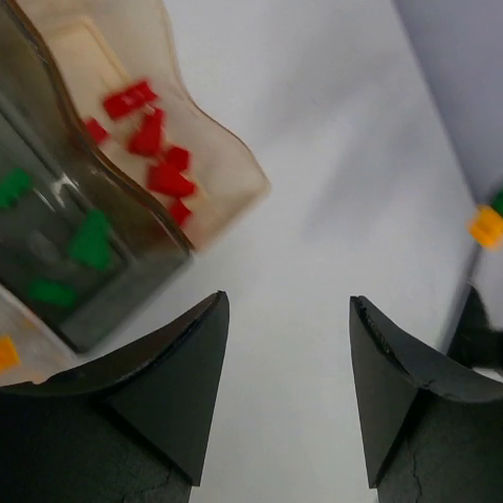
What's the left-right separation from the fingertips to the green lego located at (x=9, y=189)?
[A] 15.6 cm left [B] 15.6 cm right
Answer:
A
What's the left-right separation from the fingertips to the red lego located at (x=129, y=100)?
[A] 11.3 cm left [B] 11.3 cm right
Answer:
A
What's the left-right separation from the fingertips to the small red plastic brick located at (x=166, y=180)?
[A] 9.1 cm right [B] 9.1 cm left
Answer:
B
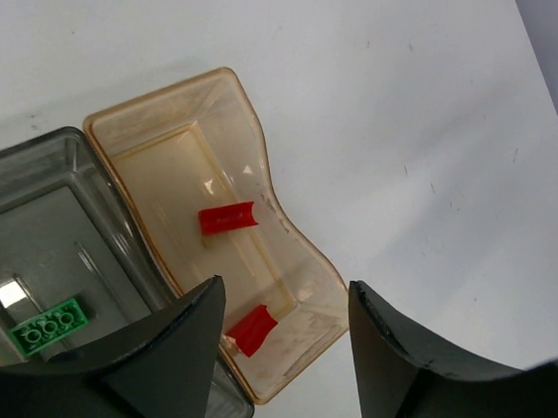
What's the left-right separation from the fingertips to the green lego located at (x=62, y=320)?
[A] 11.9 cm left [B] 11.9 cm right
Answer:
A
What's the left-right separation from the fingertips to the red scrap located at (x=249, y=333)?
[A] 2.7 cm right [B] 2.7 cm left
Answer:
B
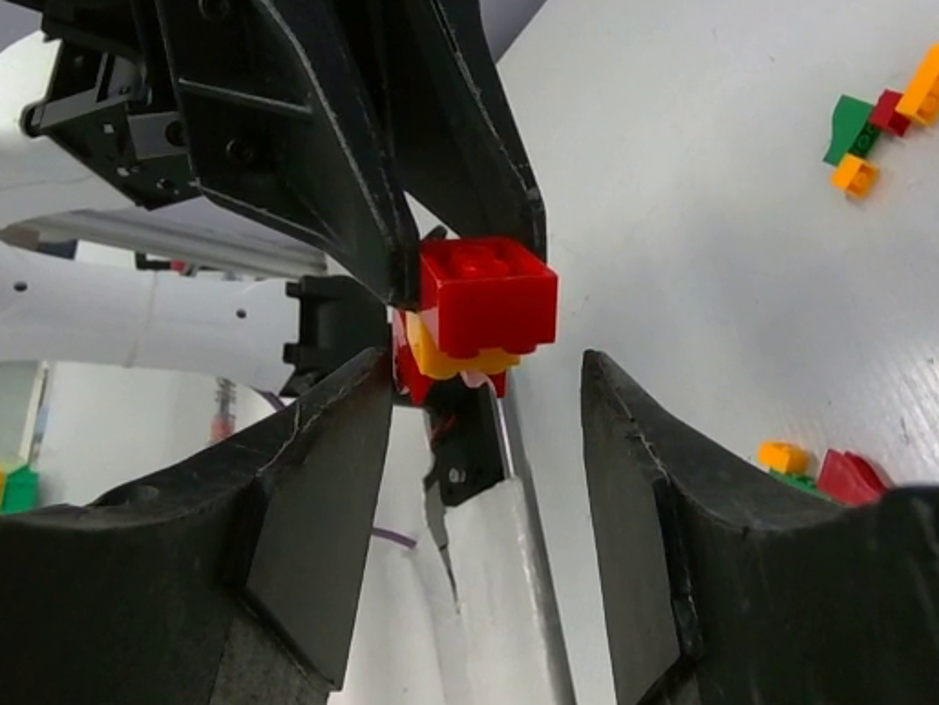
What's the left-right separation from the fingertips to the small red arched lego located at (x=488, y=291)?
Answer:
0.3 cm right
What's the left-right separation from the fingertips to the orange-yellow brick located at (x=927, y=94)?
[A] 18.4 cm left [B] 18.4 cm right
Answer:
B
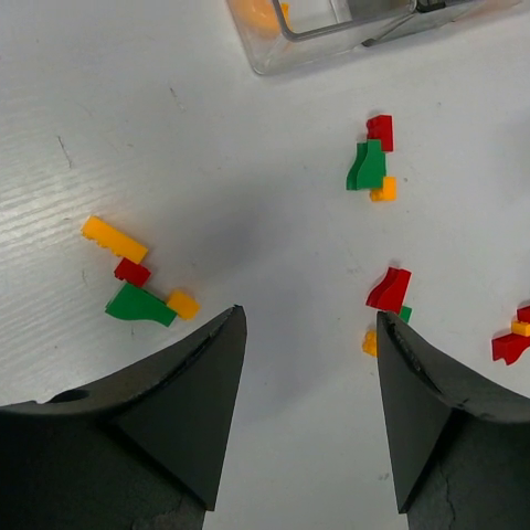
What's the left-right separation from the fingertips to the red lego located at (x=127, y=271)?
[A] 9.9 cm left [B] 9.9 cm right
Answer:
A
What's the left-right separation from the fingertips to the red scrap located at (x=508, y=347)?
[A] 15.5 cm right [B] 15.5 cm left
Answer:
A
